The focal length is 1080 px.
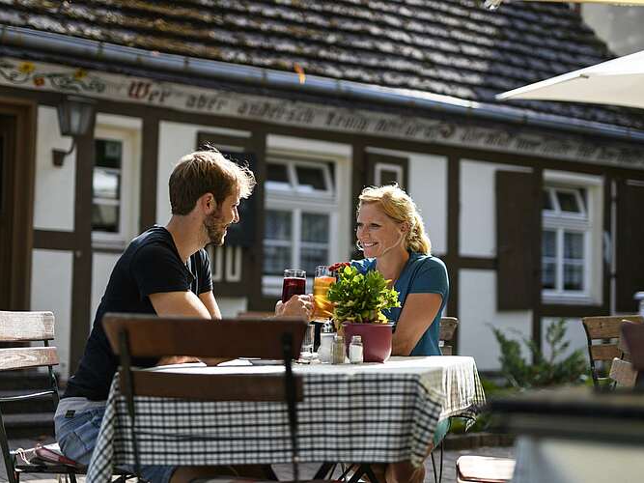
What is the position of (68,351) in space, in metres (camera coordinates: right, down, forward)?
(-2.14, 0.92, 9.08)

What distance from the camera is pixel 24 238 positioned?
898 centimetres

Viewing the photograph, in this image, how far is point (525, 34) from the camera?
1295 centimetres

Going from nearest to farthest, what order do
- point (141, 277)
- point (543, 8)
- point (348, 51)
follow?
point (141, 277) < point (348, 51) < point (543, 8)

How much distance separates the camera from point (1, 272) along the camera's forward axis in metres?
9.17

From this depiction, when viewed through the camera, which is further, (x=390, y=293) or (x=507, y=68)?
(x=507, y=68)

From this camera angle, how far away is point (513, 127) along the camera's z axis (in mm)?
11601

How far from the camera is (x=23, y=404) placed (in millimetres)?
8454

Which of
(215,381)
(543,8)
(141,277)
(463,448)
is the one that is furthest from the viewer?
(543,8)

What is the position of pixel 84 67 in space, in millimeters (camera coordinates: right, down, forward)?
(-1952, -1432, 8845)

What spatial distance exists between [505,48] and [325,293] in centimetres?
904

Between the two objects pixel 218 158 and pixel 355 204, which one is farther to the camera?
pixel 355 204

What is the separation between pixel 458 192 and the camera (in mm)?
11734

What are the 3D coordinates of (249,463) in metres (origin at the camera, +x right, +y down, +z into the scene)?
(-0.20, 0.61, 2.96)

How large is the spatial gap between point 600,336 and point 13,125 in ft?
19.0

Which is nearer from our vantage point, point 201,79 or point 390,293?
point 390,293

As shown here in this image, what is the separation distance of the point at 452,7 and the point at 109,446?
10.1 metres

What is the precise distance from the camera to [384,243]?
185 inches

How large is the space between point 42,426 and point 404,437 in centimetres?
576

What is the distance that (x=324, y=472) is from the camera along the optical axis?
3.75 m

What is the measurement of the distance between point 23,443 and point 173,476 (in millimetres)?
4957

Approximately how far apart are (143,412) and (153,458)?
13cm

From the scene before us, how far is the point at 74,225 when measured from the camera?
9173 mm
